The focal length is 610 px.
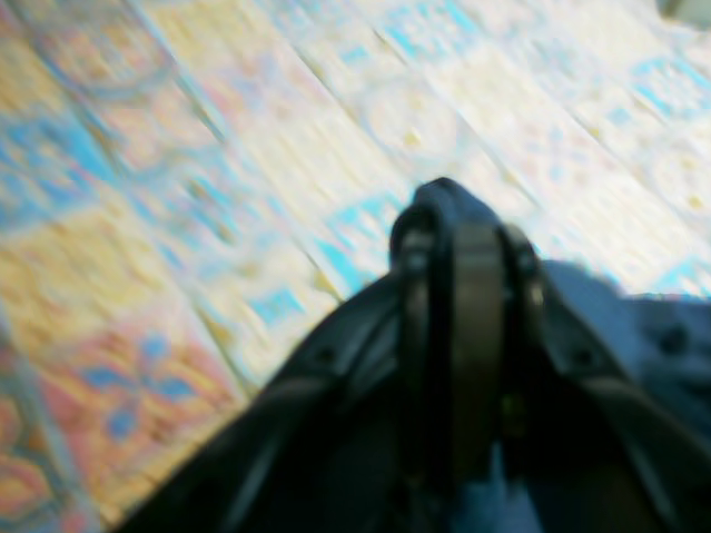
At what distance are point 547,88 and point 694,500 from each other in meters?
0.555

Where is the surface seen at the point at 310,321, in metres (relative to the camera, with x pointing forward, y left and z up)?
(0.400, 0.027, -0.036)

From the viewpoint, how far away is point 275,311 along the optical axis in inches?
15.93

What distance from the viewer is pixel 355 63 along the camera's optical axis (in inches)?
21.96

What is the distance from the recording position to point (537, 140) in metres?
0.512

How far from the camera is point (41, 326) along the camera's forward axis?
40.0cm

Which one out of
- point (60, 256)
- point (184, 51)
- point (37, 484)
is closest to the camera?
point (37, 484)

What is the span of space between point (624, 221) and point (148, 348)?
0.357 meters

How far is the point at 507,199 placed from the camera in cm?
47.0

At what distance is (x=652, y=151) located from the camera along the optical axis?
1.690 feet

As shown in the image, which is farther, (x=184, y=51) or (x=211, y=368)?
(x=184, y=51)

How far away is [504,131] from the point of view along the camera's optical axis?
0.517m

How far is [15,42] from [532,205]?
443mm

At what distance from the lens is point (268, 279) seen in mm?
419

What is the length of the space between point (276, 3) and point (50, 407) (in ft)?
1.352

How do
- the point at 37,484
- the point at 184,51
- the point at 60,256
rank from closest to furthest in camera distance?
the point at 37,484
the point at 60,256
the point at 184,51

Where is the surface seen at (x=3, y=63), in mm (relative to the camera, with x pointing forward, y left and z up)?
(545, 272, 159)

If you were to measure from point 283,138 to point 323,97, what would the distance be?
6.0 centimetres

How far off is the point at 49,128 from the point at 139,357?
216 millimetres

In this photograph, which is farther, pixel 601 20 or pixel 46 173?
pixel 601 20

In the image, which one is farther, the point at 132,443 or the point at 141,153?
the point at 141,153

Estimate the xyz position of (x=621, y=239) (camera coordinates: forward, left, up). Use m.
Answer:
(0.452, -0.210, 0.022)

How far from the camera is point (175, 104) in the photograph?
1.703 feet
